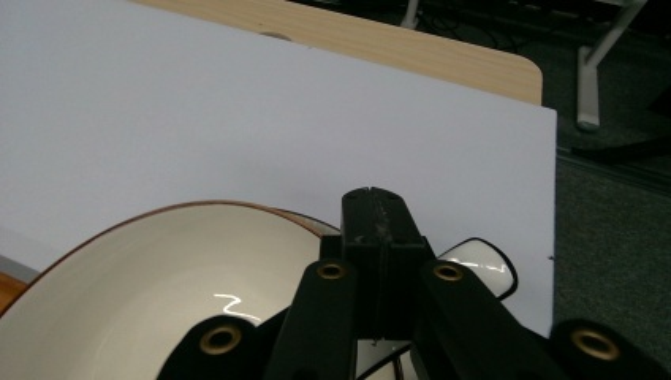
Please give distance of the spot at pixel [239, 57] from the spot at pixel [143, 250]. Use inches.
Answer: Just about 8.0 inches.
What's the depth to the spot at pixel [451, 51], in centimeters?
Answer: Estimated at 32.4 centimeters.
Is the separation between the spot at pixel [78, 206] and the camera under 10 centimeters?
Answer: No.
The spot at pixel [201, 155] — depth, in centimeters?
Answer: It's 21.8 centimeters away.
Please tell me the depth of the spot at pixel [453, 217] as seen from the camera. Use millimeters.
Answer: It's roughly 198 millimeters from the lens.
